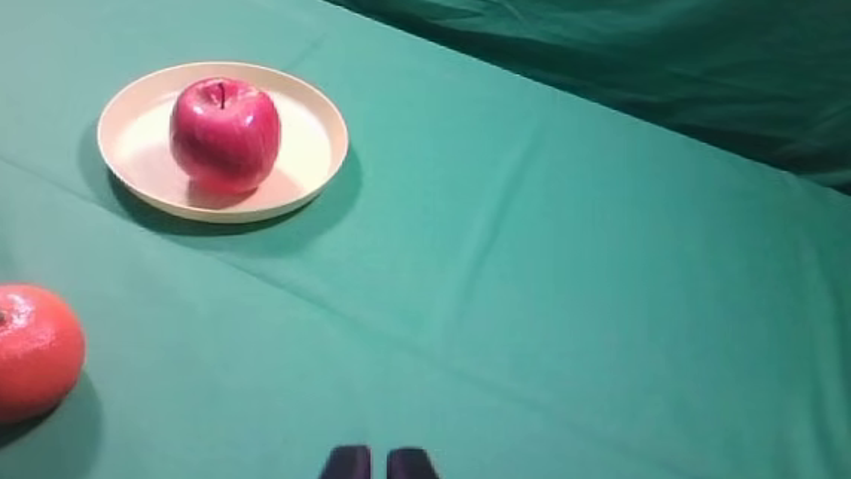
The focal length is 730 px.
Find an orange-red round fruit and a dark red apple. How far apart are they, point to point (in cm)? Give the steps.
Orange-red round fruit: pixel (8, 351), depth ≈ 36.9 cm
Dark red apple: pixel (225, 133), depth ≈ 48.4 cm
Difference in the image plane ≈ 15.9 cm
Depth difference = 48.4 - 36.9 = 11.5 cm
Straight-line distance = sqrt(difference in the image plane^2 + depth difference^2) = sqrt(15.9^2 + 11.5^2) = 19.6 cm
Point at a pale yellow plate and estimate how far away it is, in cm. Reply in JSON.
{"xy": [136, 136], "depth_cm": 56.2}
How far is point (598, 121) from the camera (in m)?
0.665
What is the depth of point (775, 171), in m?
0.650
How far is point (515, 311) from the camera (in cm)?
50.2
